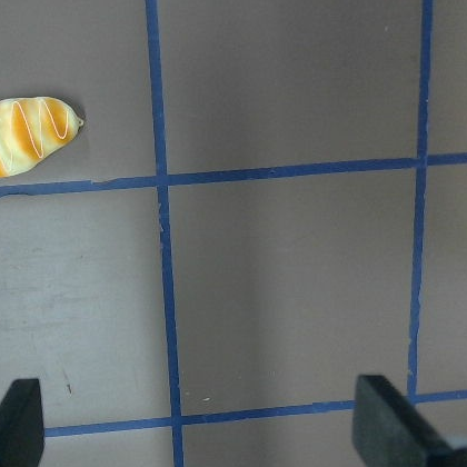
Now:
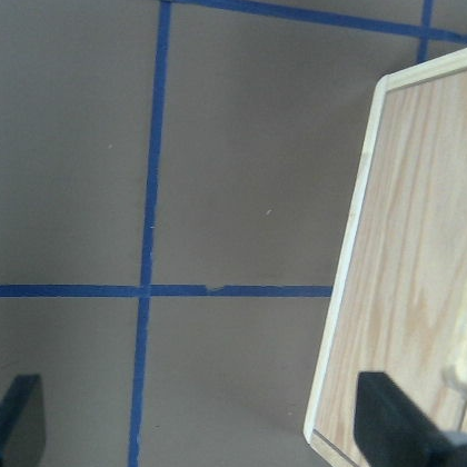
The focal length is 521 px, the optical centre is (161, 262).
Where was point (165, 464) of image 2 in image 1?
[442, 321]
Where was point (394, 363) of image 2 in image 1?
out of view
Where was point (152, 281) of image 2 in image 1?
[428, 152]
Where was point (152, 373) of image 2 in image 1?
[430, 237]
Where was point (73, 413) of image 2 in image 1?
[361, 277]
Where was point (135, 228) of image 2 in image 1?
[411, 103]
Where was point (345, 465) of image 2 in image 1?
out of view
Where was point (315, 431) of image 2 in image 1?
out of view
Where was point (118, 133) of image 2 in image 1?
[393, 16]
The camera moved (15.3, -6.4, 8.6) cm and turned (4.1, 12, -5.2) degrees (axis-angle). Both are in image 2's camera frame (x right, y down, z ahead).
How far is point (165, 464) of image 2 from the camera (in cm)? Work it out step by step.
Match in image 1: (442, 321)
Lens distortion: small
Without the rotation = (442, 321) rotated by (-4.1, -12, 5.2) degrees = (309, 372)
Parallax in x = 309 − 165 = 144 px
Pixels from centre = 309 − 161 = 148 px
Depth = (focal length × move right − pixels from centre × move ahead) ÷ parallax = (521 × 15.3 − 148 × 8.6) ÷ 144 = (7971.3 − 1272.8) ÷ 144 = 6698.5 ÷ 144 = 46.5 cm
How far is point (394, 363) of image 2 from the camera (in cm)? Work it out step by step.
Match in image 1: out of view, so can't triangulate
Depth by eye ≈ 38.8 cm
